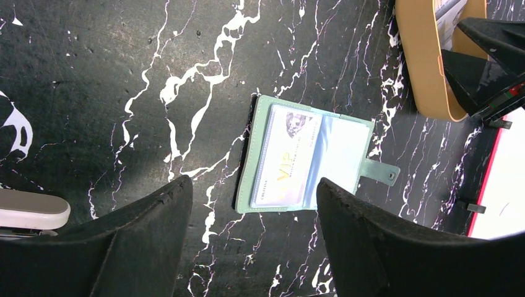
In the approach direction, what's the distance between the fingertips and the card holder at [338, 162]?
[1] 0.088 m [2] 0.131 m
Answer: [1]
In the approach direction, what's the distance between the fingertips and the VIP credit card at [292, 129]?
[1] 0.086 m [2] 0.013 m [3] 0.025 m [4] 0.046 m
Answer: [1]
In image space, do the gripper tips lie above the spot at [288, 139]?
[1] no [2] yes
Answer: [1]
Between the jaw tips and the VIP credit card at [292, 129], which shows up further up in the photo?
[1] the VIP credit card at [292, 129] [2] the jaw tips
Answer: [1]
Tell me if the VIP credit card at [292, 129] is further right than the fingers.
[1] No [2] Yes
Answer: [2]
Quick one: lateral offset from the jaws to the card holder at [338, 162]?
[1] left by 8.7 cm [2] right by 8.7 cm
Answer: [2]
